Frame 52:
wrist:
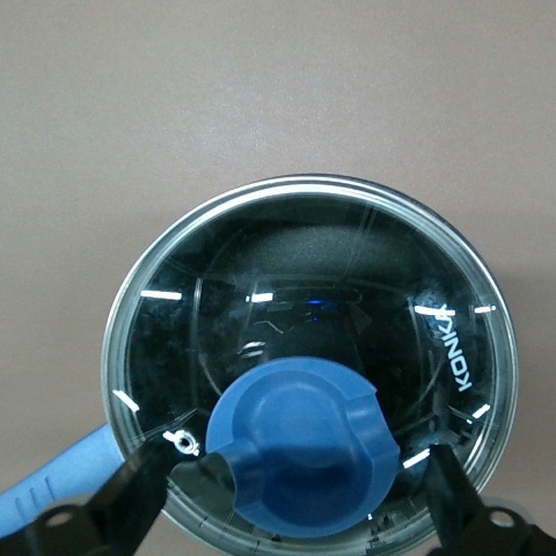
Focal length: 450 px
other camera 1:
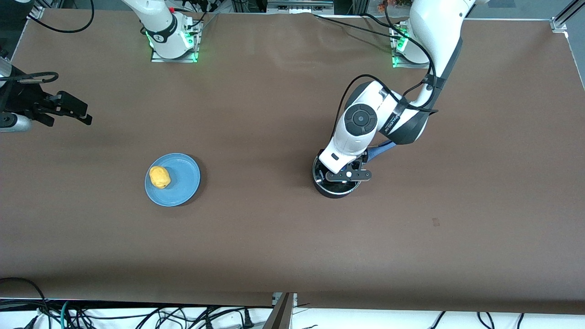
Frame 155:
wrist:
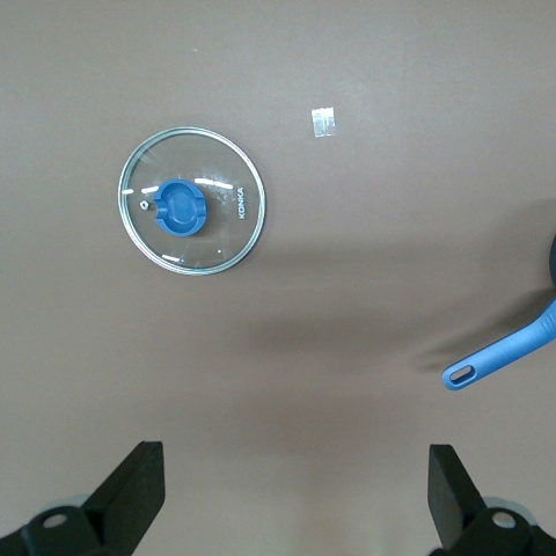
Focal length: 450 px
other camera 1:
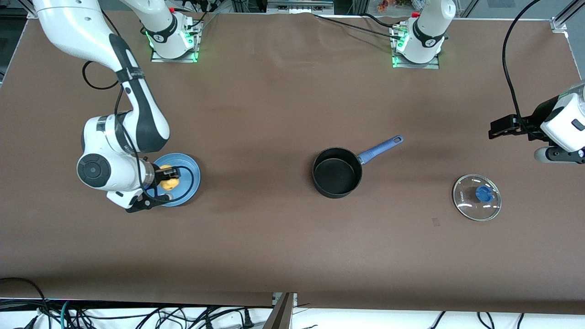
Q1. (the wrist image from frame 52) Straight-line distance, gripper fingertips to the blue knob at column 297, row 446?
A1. ~2.4 centimeters

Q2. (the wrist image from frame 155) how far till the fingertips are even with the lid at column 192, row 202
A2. ~33.0 centimeters

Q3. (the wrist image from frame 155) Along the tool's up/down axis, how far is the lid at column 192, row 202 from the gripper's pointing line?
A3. 12.1 centimeters up

